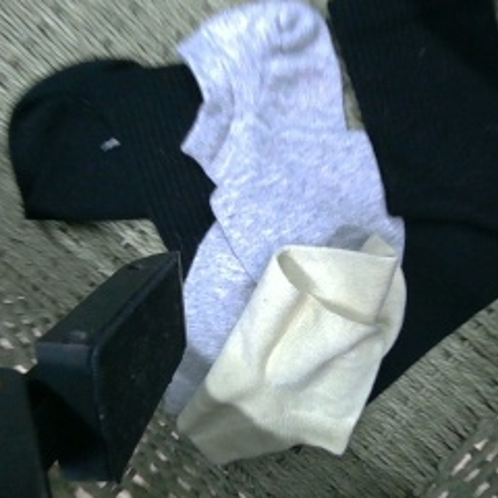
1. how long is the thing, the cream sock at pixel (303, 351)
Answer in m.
0.110 metres.
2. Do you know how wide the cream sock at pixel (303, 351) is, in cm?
6.2 centimetres.
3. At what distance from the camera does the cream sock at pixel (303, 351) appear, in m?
0.172 metres.
